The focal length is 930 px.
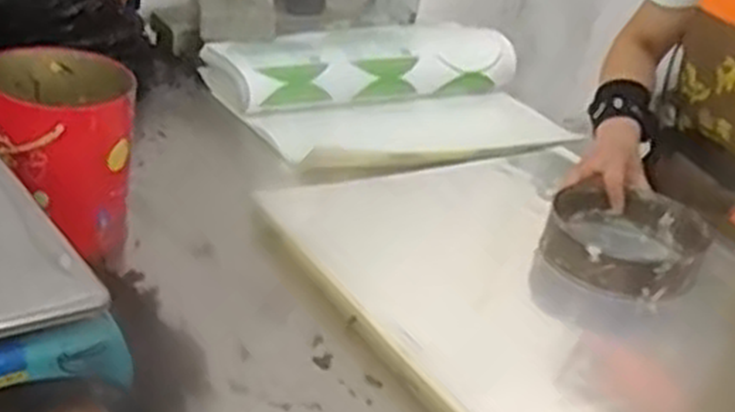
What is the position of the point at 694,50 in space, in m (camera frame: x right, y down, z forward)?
(0.402, -0.191, 1.251)

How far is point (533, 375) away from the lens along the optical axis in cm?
145.9

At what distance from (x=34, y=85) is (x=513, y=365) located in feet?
2.794

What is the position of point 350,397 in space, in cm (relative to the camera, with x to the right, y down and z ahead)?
(-1.6, 17.8, 86.3)

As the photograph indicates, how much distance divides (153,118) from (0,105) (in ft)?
1.358

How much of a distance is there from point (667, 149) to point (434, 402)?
619 millimetres

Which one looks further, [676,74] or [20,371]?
[676,74]

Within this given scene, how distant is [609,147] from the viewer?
3.969ft

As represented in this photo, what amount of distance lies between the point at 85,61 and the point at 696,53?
75.2 centimetres

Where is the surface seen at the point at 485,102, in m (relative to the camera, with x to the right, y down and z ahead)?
(0.184, -0.164, 1.557)

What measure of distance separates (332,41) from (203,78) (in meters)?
0.210

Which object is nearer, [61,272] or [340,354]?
[61,272]

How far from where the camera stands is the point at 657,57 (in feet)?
4.367

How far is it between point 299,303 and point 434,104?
608 mm

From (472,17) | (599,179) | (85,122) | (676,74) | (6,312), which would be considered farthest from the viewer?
(472,17)

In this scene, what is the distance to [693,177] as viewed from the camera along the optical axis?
48.74 inches

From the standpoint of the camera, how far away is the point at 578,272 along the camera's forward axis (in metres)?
1.062

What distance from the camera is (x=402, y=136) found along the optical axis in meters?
1.487

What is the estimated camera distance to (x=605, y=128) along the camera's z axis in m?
1.262

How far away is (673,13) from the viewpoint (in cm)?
130.2

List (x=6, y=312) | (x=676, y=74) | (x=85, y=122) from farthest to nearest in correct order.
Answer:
(x=676, y=74)
(x=85, y=122)
(x=6, y=312)

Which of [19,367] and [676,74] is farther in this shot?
[676,74]

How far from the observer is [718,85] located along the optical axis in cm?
119.4
